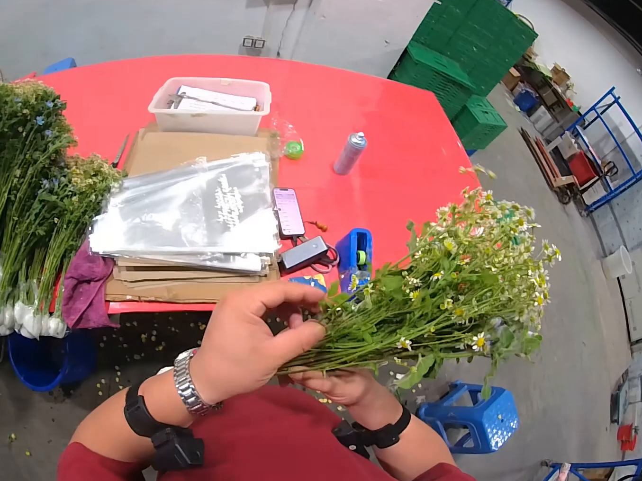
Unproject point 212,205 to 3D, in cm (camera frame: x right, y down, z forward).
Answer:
(-28.1, -9.3, 72.3)

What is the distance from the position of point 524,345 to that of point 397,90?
168.2 cm

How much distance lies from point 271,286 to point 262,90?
3.257ft

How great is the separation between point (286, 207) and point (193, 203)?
0.29 m

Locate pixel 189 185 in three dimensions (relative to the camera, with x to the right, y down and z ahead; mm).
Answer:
(-344, -147, 705)

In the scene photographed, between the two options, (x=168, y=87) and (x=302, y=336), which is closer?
(x=302, y=336)

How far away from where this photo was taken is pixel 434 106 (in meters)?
1.54

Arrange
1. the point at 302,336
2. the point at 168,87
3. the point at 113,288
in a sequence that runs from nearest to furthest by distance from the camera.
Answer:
the point at 302,336 < the point at 113,288 < the point at 168,87

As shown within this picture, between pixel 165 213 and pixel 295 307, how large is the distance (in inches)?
21.27

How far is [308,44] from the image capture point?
1938 millimetres

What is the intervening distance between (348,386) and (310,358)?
0.06m

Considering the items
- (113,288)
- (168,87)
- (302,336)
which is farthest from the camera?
(168,87)

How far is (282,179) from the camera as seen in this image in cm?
102.0

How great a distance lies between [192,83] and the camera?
0.92 meters

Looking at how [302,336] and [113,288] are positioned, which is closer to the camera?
[302,336]

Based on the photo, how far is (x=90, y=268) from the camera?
592mm

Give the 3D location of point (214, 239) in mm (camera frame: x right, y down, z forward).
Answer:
(-269, -3, 704)

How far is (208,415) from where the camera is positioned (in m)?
0.30

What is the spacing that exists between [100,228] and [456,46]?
125.80 inches

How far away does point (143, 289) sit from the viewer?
0.65 metres

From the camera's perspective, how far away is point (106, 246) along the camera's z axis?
60.7cm

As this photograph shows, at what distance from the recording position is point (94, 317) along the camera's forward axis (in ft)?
1.93
